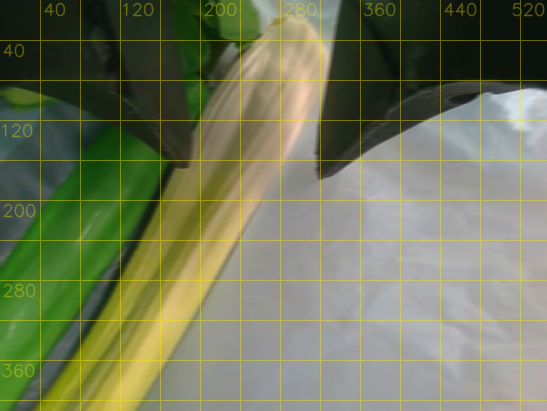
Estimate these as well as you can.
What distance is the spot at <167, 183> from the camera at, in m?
0.160 m
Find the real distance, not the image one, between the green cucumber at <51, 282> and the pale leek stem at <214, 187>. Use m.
0.071 m
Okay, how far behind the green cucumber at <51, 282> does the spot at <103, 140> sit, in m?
0.021 m
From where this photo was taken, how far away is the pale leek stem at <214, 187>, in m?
0.157 m
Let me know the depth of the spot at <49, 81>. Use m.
0.062 m
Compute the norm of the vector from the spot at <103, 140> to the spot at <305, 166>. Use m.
0.130 m
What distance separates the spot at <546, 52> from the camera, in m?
0.042 m
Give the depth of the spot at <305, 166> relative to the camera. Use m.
0.241 m
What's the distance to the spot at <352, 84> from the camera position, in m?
0.102 m
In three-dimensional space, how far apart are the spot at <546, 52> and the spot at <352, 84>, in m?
0.063 m
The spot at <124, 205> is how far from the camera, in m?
0.143 m
